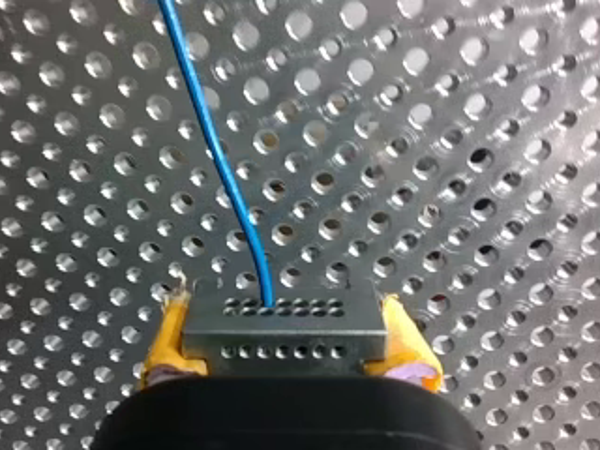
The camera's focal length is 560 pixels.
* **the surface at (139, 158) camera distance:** 231 mm
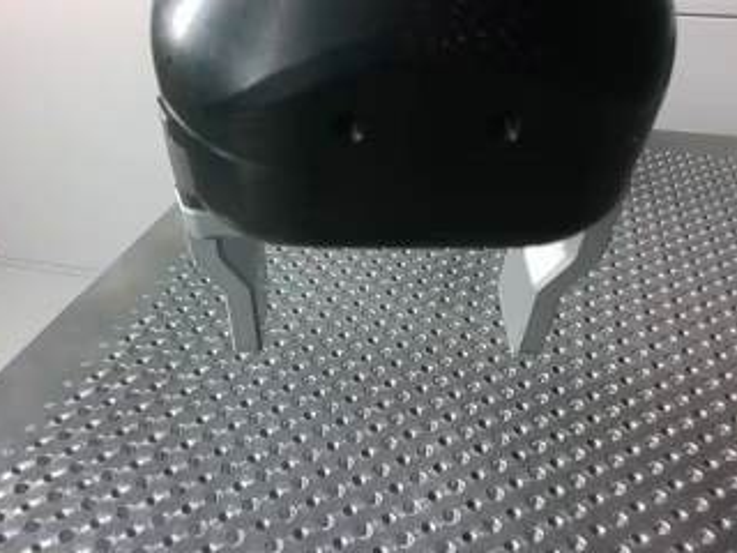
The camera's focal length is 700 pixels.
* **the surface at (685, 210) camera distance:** 633 mm
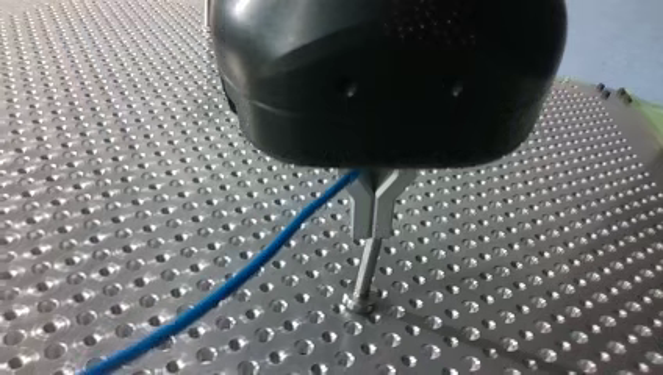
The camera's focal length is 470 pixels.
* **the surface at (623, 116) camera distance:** 594 mm
